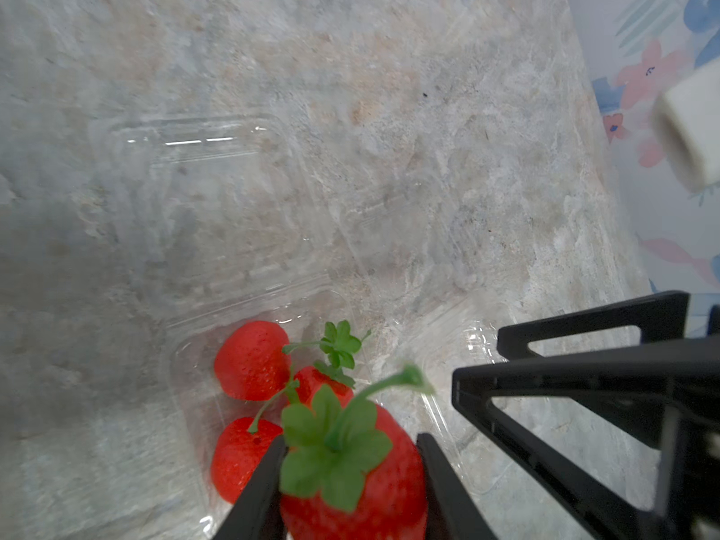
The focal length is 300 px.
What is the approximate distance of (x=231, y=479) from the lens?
138 millimetres

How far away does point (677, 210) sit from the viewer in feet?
1.340

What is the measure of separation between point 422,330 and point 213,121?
0.654ft

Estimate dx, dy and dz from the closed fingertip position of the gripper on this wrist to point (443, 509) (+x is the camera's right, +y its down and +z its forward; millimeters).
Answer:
(20, -6, -33)

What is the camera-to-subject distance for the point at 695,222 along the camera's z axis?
397 mm

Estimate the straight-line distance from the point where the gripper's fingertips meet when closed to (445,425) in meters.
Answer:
0.161

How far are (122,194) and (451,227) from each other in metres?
0.234

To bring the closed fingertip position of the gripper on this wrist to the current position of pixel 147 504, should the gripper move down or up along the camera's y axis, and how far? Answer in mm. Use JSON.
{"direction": "down", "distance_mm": 58}

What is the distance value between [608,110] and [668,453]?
532mm

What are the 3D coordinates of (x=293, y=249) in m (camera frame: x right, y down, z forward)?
(-0.045, -0.012, 0.201)

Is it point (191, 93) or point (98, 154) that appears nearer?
point (98, 154)

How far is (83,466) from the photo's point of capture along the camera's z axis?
0.138 metres

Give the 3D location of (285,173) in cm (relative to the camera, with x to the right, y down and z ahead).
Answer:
(-5.1, -6.2, 20.8)

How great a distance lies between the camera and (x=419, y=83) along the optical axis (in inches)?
10.95

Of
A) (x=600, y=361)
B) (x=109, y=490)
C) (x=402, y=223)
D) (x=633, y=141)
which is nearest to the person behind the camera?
(x=600, y=361)

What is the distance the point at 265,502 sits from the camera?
0.063 metres

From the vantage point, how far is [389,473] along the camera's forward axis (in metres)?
0.071

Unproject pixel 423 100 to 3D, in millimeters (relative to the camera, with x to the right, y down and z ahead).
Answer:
(57, -143, 277)

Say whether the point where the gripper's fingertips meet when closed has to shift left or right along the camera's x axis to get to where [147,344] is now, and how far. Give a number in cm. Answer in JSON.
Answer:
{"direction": "left", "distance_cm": 11.1}

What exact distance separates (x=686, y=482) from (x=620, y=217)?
1.374 ft

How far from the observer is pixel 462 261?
0.869 ft

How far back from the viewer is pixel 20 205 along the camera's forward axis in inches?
5.68

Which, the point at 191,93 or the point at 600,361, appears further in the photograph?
the point at 191,93

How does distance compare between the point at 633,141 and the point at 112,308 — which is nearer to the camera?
the point at 112,308

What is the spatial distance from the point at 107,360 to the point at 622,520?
0.213 metres

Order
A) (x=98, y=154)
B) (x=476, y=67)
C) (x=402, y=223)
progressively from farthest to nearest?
(x=476, y=67) → (x=402, y=223) → (x=98, y=154)

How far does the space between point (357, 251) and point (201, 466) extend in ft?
0.500
